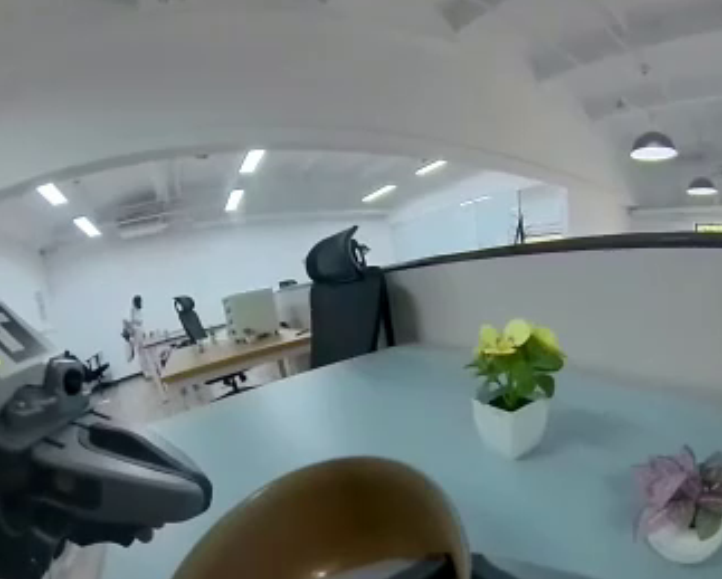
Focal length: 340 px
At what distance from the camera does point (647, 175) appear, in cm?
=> 447.4 centimeters
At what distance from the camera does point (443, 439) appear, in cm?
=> 39.9 centimeters
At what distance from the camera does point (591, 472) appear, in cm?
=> 25.0 centimeters
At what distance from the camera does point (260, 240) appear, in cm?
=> 596.1 centimeters
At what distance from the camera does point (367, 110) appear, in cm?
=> 326.2 centimeters
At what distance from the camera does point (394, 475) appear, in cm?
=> 11.9 centimeters
